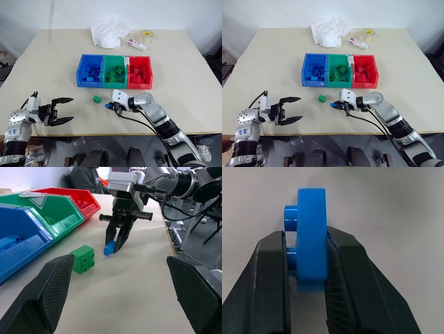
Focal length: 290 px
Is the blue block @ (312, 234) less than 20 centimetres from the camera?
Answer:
yes
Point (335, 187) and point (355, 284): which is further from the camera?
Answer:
point (335, 187)
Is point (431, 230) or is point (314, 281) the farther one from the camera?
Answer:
point (431, 230)
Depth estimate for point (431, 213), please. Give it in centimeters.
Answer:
around 12.7 centimetres
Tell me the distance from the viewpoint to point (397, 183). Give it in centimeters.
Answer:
around 13.1 centimetres
